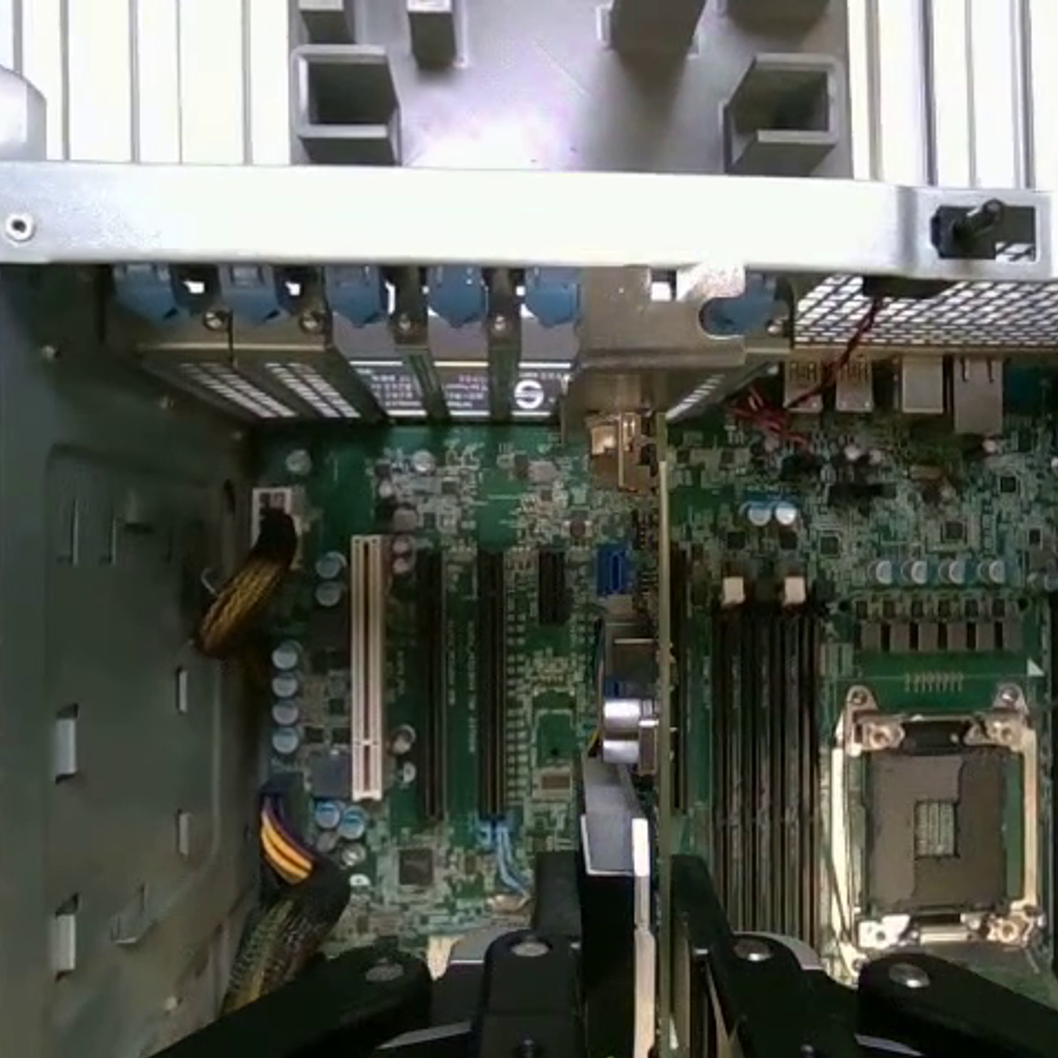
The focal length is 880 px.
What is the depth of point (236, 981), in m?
0.212
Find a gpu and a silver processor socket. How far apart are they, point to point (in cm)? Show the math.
Gpu: pixel (613, 835), depth ≈ 12.4 cm
Silver processor socket: pixel (937, 810), depth ≈ 30.7 cm
Difference in the image plane ≈ 13.9 cm
Depth difference = 30.7 - 12.4 = 18.3 cm
Total distance = √(difference in the image plane² + depth difference²) = √(13.9² + 18.3²) = 23.0 cm
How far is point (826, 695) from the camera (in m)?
0.305
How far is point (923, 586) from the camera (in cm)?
30.8
